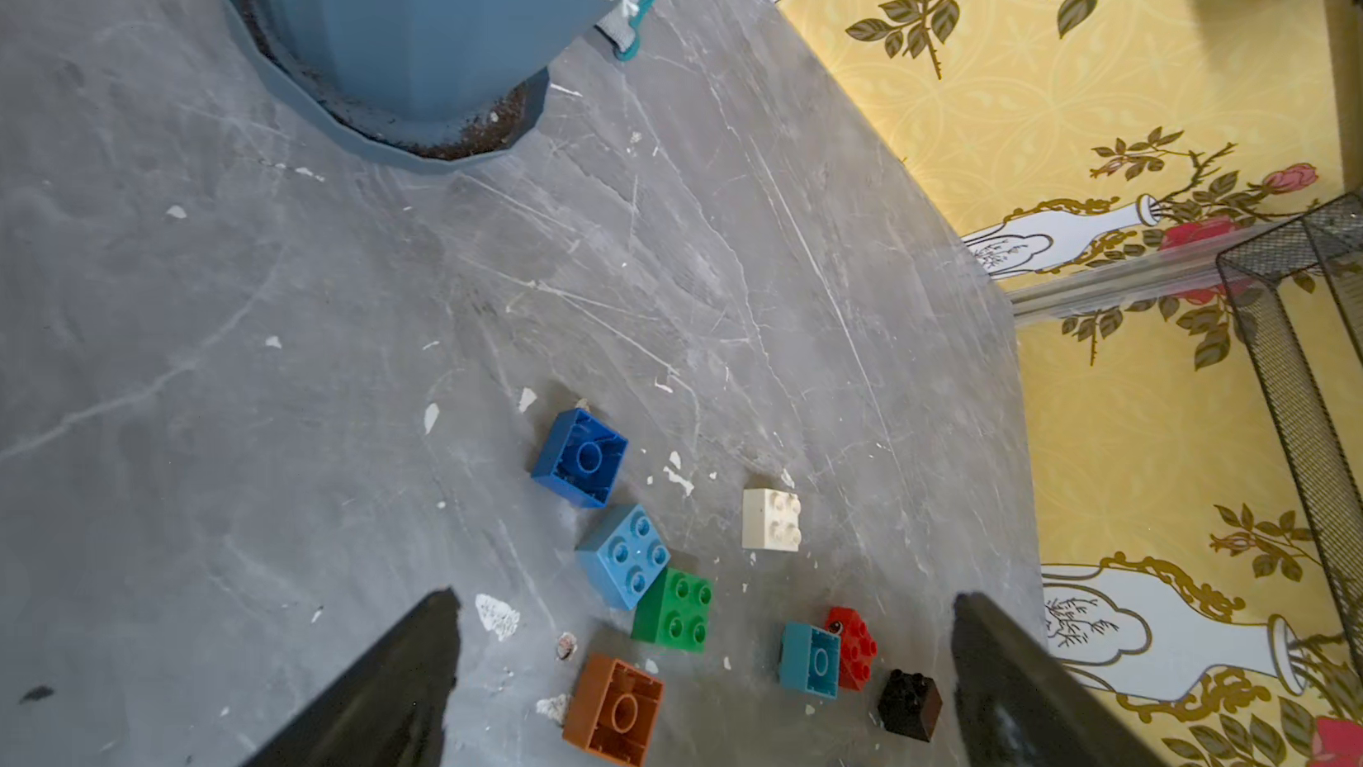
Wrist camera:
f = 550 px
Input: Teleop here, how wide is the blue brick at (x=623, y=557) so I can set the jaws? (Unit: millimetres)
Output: Just about 37 millimetres.
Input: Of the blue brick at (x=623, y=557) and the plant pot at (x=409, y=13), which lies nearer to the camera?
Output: I'd say the plant pot.
